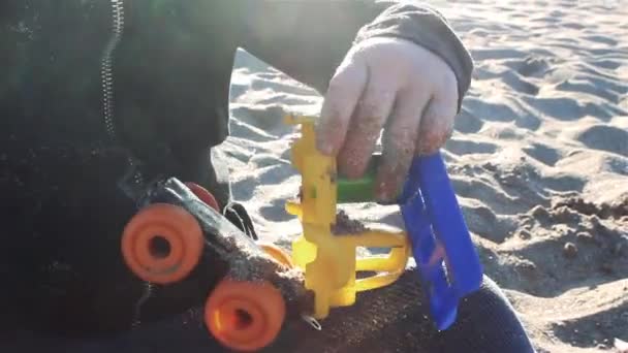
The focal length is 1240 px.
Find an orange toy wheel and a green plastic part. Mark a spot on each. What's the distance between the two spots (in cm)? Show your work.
Orange toy wheel: pixel (162, 244), depth ≈ 73.3 cm
Green plastic part: pixel (358, 185), depth ≈ 70.2 cm
Gap in the image plane ≈ 12.0 cm
Depth gap = 73.3 − 70.2 = 3.1 cm
Straight-line distance = √(gap in the image plane² + depth gap²) = √(12.0² + 3.1²) = 12.4 cm
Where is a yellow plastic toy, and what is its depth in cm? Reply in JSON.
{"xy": [328, 246], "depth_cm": 69.3}
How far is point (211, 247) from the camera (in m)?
0.741
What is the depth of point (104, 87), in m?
0.803
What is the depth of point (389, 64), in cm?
70.9
